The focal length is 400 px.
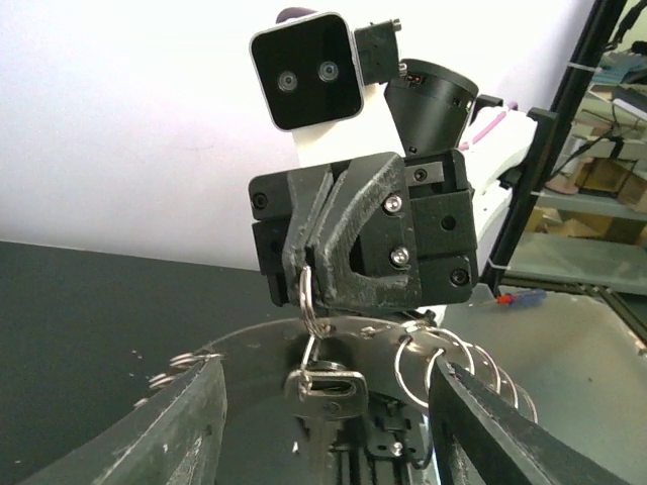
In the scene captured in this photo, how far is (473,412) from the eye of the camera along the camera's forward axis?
6.8 centimetres

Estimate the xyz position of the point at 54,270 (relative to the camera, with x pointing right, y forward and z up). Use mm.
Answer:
(-457, 663, -42)

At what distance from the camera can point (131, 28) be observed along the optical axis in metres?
0.590

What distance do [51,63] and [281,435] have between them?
65.3 cm

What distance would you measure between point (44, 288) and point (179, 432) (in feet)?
2.277

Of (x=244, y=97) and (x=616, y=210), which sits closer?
(x=244, y=97)

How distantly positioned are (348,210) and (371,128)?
82 millimetres

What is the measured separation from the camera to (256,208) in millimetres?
184

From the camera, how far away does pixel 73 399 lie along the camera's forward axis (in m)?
0.469

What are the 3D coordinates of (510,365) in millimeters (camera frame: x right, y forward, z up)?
(288, 617, -188)

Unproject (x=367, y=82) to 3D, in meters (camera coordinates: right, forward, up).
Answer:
(0.018, 0.174, 0.071)

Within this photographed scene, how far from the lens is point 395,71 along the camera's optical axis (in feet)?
0.568

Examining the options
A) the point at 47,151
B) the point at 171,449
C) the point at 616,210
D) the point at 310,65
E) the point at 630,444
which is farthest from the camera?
the point at 616,210

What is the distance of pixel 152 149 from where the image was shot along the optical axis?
68.5cm

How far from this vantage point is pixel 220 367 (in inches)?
3.67

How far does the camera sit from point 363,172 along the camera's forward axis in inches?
5.69

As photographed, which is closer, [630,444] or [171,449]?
[171,449]

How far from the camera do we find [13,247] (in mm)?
700

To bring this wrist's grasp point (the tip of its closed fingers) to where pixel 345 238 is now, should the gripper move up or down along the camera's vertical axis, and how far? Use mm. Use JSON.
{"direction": "up", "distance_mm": 35}

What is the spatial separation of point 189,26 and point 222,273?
1.315 feet

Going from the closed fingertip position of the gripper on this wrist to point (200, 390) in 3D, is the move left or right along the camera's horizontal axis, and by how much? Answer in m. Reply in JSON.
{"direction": "left", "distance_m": 0.026}

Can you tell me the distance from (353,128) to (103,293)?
59.4 cm

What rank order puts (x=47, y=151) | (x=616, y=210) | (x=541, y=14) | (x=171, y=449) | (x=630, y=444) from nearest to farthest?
(x=171, y=449) < (x=630, y=444) < (x=541, y=14) < (x=47, y=151) < (x=616, y=210)

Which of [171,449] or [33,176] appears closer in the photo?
[171,449]

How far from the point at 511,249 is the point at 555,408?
29.8cm

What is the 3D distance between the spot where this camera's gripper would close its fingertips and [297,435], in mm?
425

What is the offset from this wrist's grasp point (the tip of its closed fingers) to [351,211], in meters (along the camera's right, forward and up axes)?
(0.007, 0.025, 0.043)
